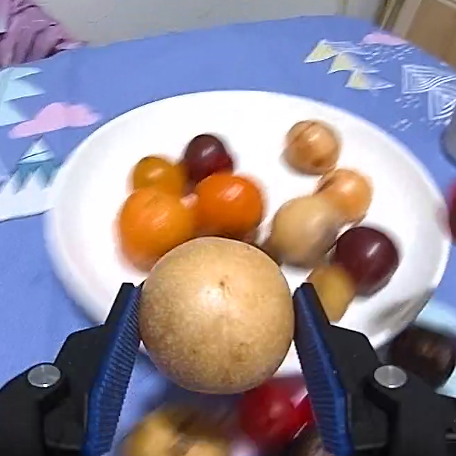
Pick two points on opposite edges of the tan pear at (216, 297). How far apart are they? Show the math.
Physical size ≈ 4.3 cm
Edges: (216, 237), (216, 394)
Size in pixels = 394 − 237 = 157 px
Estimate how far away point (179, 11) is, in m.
1.303
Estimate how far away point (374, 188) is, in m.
0.309
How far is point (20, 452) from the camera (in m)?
0.055
